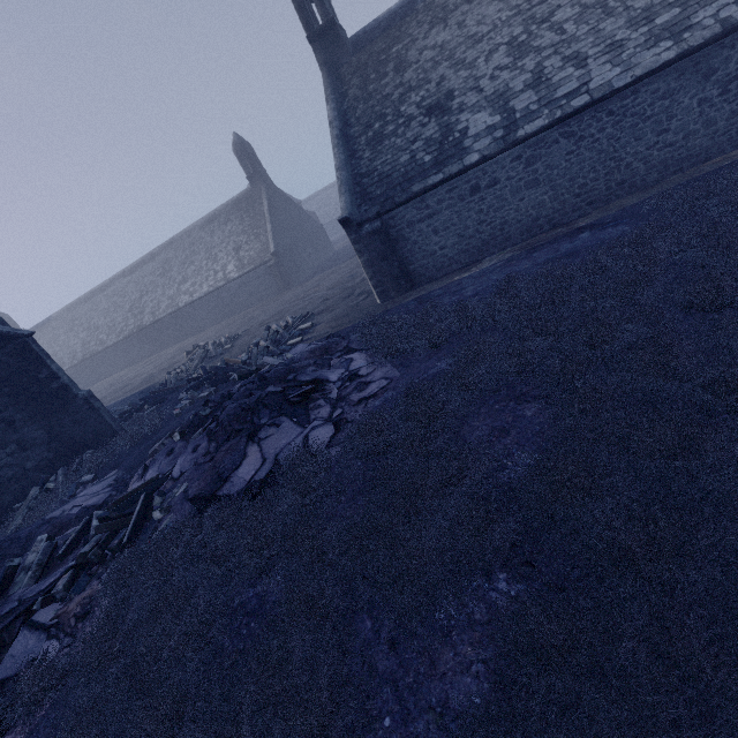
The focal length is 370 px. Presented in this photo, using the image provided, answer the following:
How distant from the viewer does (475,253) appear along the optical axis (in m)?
12.6

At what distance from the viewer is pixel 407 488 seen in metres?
4.55

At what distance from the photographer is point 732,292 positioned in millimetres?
5125

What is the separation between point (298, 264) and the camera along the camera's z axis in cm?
3353

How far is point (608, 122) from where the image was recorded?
33.8ft

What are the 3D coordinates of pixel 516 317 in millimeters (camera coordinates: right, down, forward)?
(2845, -993, 7141)

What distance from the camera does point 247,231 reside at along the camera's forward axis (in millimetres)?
32938

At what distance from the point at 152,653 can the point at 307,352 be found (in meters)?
7.83

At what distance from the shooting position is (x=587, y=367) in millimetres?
5082

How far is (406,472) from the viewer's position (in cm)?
466

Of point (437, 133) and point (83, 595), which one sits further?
point (437, 133)

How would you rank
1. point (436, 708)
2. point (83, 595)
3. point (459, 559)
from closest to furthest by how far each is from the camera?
point (436, 708), point (459, 559), point (83, 595)

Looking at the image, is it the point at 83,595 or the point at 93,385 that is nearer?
the point at 83,595

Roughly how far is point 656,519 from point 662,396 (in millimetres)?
1590

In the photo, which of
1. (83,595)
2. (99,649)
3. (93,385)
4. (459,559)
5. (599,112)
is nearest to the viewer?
(459,559)

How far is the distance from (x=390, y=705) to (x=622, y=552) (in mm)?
2267

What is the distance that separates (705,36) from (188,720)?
53.0 ft

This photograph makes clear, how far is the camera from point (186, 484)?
802 centimetres

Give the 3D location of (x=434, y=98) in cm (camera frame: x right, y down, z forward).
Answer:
(221, -915, 1249)

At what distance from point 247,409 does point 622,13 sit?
48.3 feet

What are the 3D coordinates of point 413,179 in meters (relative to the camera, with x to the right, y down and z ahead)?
(1.45, -6.19, 12.05)

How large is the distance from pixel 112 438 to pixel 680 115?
20.6 m

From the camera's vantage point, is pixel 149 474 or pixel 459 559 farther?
pixel 149 474
